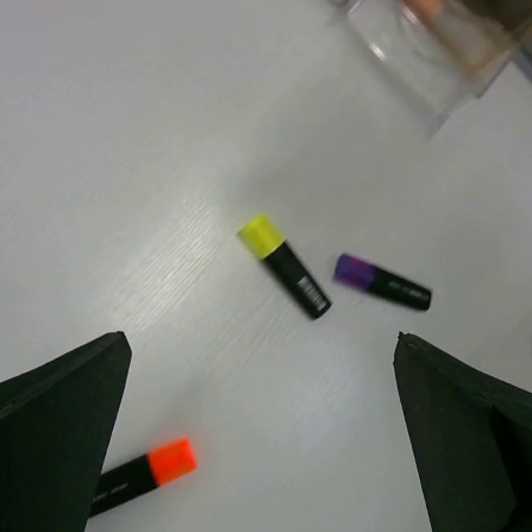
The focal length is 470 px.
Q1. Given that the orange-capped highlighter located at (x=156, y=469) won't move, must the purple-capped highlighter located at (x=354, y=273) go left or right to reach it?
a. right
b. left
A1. b. left

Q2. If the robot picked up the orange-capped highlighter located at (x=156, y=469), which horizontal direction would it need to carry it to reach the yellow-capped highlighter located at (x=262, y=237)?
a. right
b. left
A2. a. right

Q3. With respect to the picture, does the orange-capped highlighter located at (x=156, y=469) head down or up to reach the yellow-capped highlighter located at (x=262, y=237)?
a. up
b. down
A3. a. up

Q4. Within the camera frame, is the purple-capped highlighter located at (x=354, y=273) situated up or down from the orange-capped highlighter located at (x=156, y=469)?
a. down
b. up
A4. b. up

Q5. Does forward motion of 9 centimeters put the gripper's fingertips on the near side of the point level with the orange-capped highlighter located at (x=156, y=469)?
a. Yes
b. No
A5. b. No

